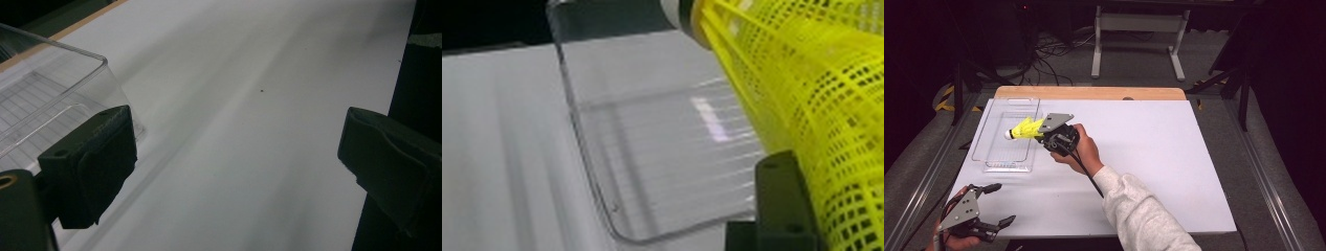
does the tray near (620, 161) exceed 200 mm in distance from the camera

Yes.

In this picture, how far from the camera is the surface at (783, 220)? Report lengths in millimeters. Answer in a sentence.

I'd estimate 79 mm.

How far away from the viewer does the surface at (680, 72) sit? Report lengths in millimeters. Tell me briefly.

About 356 mm.

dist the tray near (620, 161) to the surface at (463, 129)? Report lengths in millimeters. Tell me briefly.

Estimated: 92 mm.

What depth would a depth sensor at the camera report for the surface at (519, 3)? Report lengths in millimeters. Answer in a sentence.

The surface at (519, 3) sits about 817 mm away.

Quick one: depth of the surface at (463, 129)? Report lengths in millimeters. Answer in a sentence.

I'd say 316 mm.

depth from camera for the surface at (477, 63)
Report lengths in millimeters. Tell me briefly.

Roughly 356 mm.

